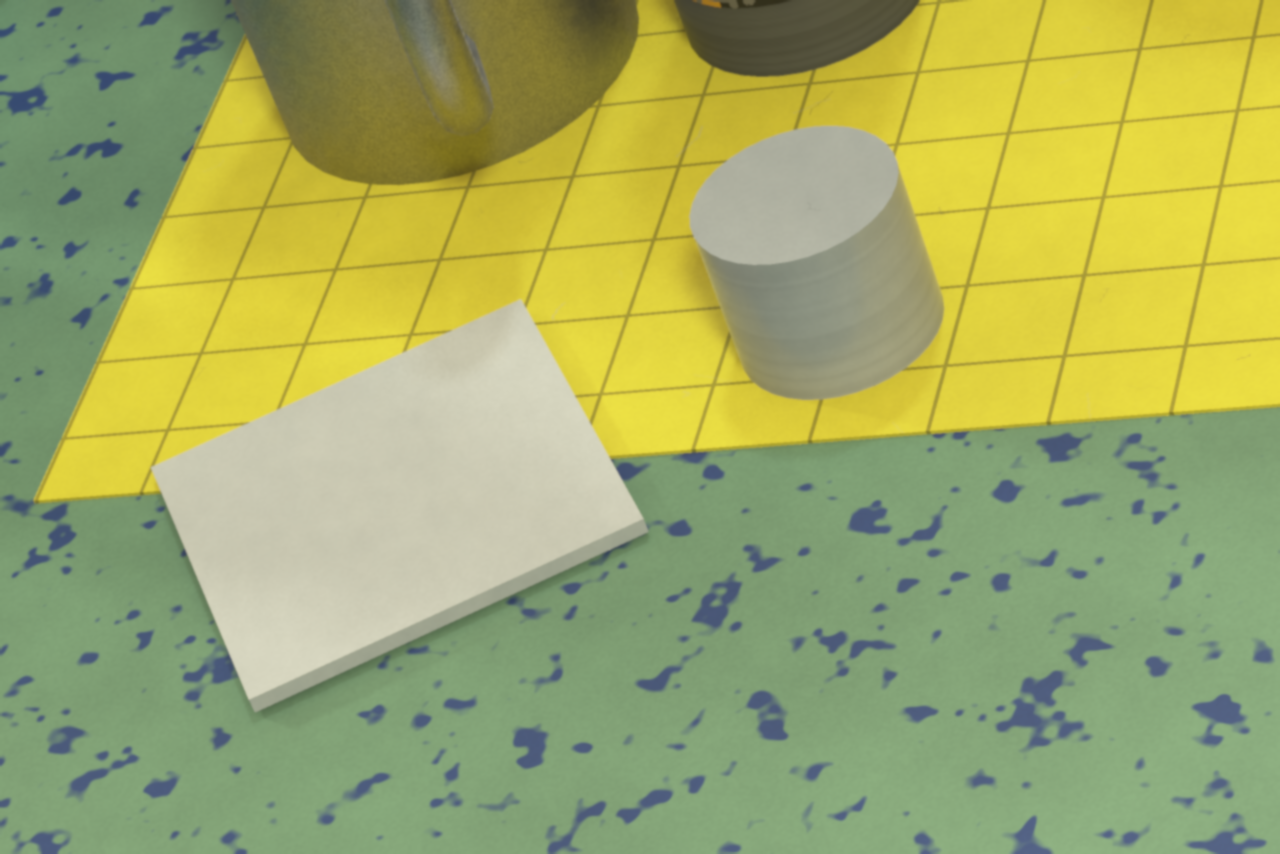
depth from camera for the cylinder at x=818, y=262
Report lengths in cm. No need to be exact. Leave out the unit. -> 78
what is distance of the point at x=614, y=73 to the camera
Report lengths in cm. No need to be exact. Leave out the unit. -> 88
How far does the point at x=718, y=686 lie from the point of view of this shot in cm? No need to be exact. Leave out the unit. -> 75
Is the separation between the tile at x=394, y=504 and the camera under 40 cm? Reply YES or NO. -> NO
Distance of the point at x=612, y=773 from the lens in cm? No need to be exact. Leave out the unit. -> 74
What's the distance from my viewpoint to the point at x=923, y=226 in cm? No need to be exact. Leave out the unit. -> 82
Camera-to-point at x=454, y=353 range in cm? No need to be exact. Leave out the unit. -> 83
